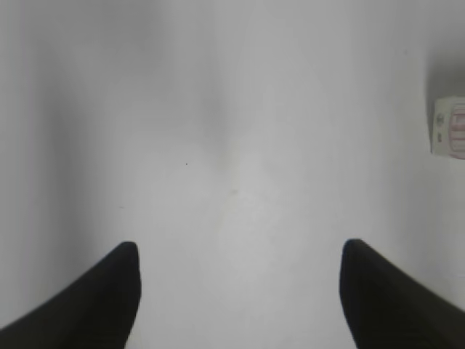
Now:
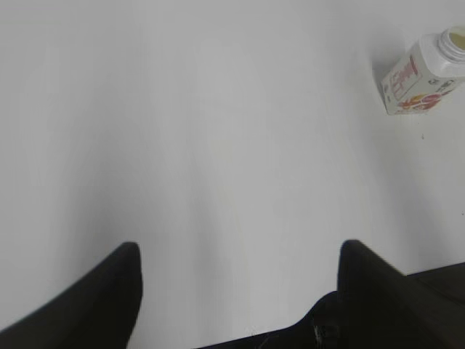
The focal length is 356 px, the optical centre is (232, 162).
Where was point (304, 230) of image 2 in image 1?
[293, 309]
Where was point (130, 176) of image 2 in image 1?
[73, 249]
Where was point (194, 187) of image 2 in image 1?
[159, 262]
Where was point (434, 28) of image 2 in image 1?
out of view
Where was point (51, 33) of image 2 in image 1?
out of view
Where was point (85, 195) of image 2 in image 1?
[17, 277]
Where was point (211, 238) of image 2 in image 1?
[181, 323]
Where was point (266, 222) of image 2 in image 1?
[248, 302]
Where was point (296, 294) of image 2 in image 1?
out of view
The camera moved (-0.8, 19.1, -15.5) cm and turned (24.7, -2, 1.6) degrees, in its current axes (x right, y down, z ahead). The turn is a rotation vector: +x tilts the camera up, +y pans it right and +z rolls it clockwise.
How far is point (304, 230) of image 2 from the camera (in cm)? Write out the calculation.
Same point in image 1: (293, 309)
Lens distortion: small
Corrected for the turn = (293, 309) rotated by (-24.7, 2, -1.6) degrees = (339, 545)
Disparity in y = 545 - 230 = 315 px
Pixels from centre = 545 - 162 = 383 px
Depth = (focal length · move down - pixels from centre · move ahead) / disparity = (356 · 19.1 - 383 · (-15.5)) / 315 = (6799.6 - (-5936.5)) / 315 = 12736.1 / 315 = 40.4 cm
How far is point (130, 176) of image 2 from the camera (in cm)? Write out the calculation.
Same point in image 1: (73, 249)
Lens distortion: small
Corrected for the turn = (73, 249) rotated by (-24.7, 2, -1.6) degrees = (57, 447)
Disparity in y = 447 - 176 = 271 px
Pixels from centre = 447 - 162 = 285 px
Depth = (focal length · move down - pixels from centre · move ahead) / disparity = (356 · 19.1 - 285 · (-15.5)) / 271 = (6799.6 - (-4417.5)) / 271 = 11217.1 / 271 = 41.4 cm
